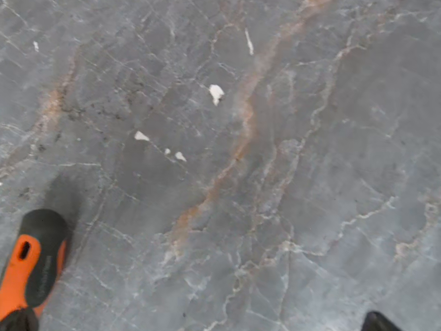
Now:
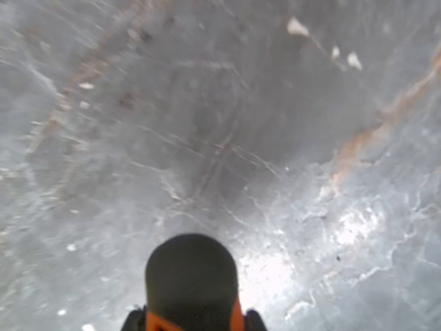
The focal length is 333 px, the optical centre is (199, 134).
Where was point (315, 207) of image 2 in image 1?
[162, 269]
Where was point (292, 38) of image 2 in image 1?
[138, 143]
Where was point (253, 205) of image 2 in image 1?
[115, 271]
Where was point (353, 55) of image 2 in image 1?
[179, 152]
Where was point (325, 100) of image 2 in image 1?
[163, 185]
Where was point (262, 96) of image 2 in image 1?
[119, 184]
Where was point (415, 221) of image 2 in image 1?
[240, 277]
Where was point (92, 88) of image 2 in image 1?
[2, 185]
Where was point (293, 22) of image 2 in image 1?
[138, 133]
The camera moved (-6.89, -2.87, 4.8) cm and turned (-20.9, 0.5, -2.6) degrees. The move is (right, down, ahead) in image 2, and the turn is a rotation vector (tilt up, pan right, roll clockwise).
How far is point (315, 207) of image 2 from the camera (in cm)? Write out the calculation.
In image 1: (162, 269)
Lens distortion: small, but non-square pixels can throw off triangulation
Estimated depth ≈ 13.5 cm
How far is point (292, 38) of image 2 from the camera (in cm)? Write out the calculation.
In image 1: (138, 143)
Lens distortion: small, but non-square pixels can throw off triangulation
Estimated depth ≈ 12.5 cm
